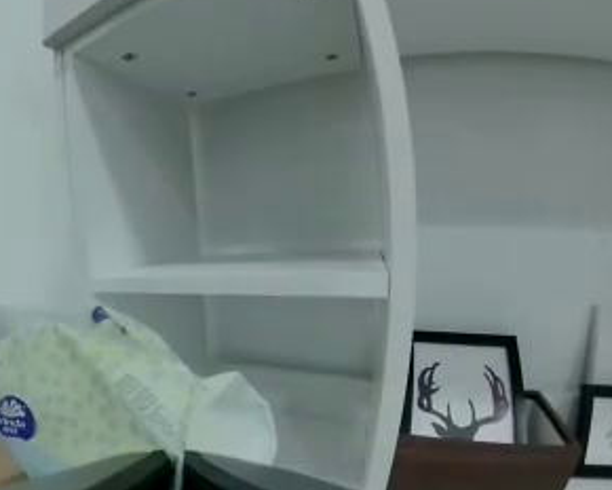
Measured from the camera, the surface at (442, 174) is 43 cm away.
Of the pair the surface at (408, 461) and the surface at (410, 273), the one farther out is the surface at (408, 461).
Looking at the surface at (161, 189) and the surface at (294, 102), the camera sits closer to the surface at (161, 189).
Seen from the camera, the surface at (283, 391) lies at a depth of 46 cm.
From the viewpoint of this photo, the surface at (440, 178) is 43 cm away.
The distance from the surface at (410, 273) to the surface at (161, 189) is 31 cm.
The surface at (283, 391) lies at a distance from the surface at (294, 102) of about 42 cm.
